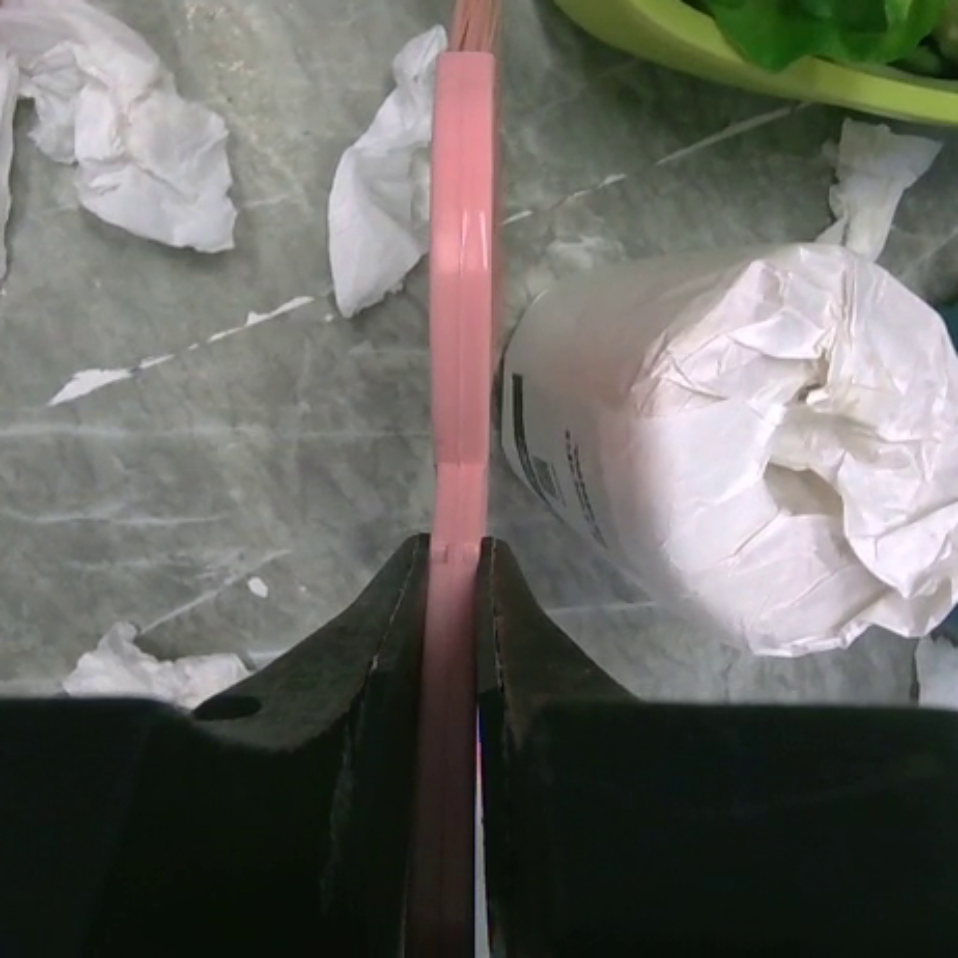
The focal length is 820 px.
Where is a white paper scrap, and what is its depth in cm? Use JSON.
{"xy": [148, 154], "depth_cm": 23.3}
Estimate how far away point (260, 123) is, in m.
0.257
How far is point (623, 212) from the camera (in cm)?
30.5
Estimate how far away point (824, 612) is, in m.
0.223
